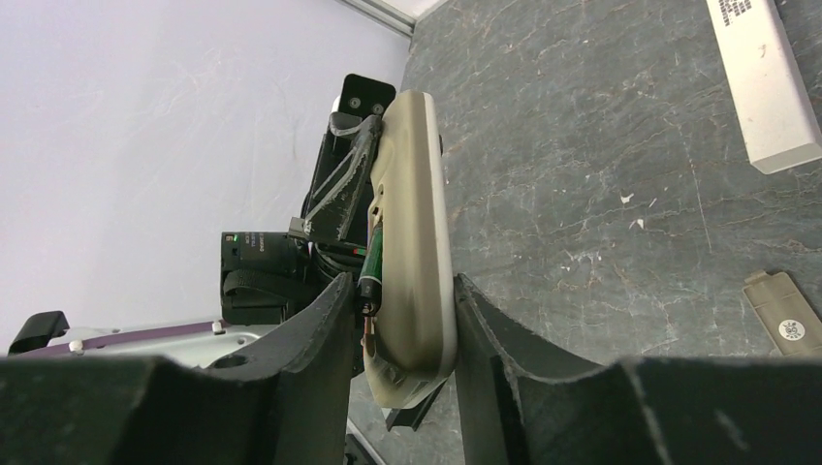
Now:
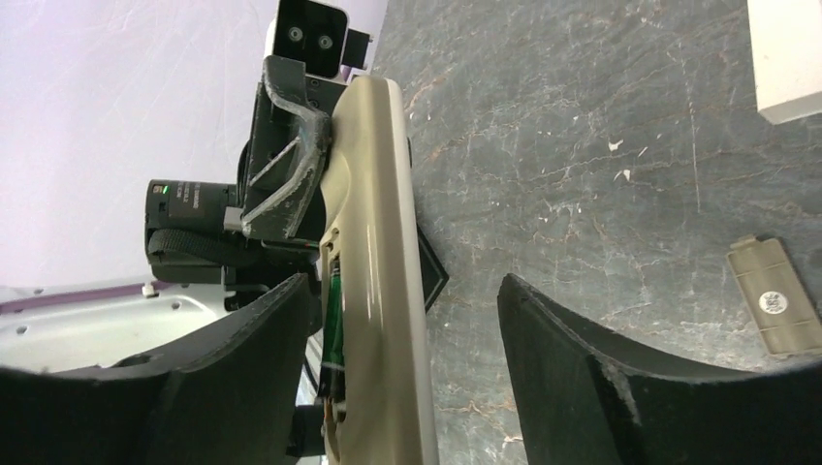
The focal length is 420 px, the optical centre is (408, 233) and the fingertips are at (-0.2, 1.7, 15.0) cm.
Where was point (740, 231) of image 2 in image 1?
[751, 267]
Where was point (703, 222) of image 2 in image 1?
[716, 261]
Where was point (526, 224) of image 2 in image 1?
[550, 273]
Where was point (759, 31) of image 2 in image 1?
[740, 100]
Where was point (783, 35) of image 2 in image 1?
[761, 102]
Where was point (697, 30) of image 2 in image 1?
[687, 100]
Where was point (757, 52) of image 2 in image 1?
[742, 116]
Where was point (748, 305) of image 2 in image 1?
[769, 334]
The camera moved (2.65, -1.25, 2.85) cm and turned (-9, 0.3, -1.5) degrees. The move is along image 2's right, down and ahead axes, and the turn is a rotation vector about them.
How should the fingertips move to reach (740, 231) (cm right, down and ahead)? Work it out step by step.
Same point in image 1: (751, 267)
Lens distortion: small
Corrected for the turn = (751, 267) rotated by (9, -0.3, 1.5) degrees = (747, 210)
Parallax in y = 210 − 231 = -21 px
Pixels from centre = 210 − 233 = -23 px
Depth = (focal length × move down − pixels from centre × move ahead) / parallax = (420 × (-1.25) − (-23) × 2.85) / (-21) = (-525 − (-65.55)) / (-21) = -459.45 / (-21) = 21.9 cm
Right of the camera ≈ 17.5 cm
Down from the camera ≈ -0.1 cm
Offset = (right, down, depth) − fingertips = (17.5, -0.1, 21.9) − (-0.2, 1.7, 15.0) = (17.7, -1.8, 6.9) cm
Is that point where the fingertips would close? no
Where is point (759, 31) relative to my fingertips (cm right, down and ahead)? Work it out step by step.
Same point in image 1: (740, 100)
Lens distortion: small
Corrected for the turn = (740, 100) rotated by (9, -0.3, 1.5) degrees = (762, 33)
Parallax in x = 762 − 759 = 3 px, too small to triangulate
Estimated depth ≈ 21.4 cm
Right of the camera ≈ 18.0 cm
Down from the camera ≈ -10.4 cm
Offset = (right, down, depth) − fingertips = (18.0, -10.4, 21.4) − (-0.2, 1.7, 15.0) = (18.2, -12.1, 6.4) cm
Is that point where the fingertips would close? no
